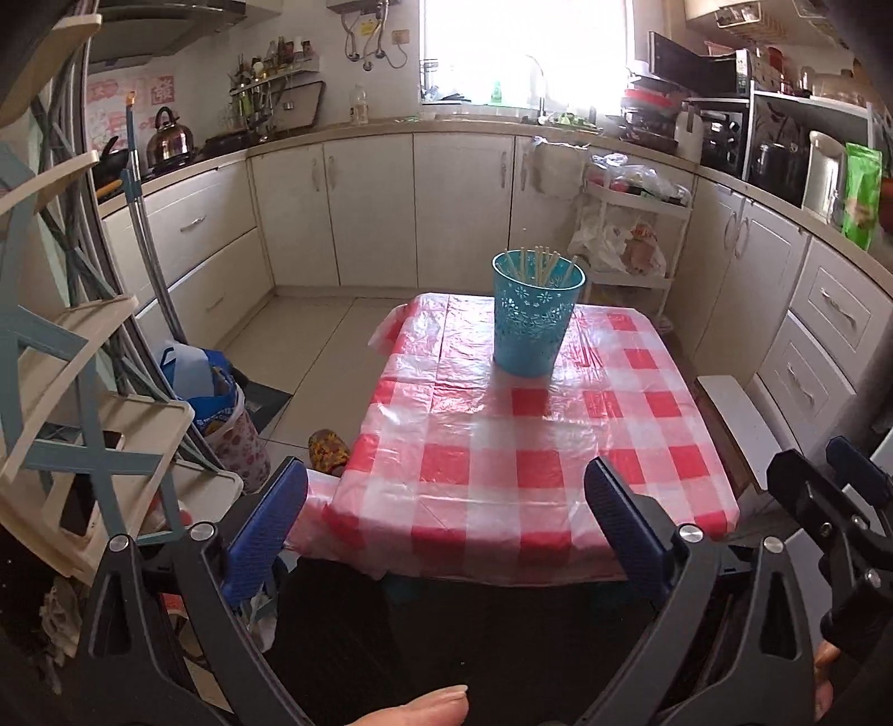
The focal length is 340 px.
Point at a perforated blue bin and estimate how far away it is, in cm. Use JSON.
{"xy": [531, 316], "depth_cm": 44.2}
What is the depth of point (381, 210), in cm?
128.1
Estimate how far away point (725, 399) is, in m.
0.679
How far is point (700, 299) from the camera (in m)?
1.014
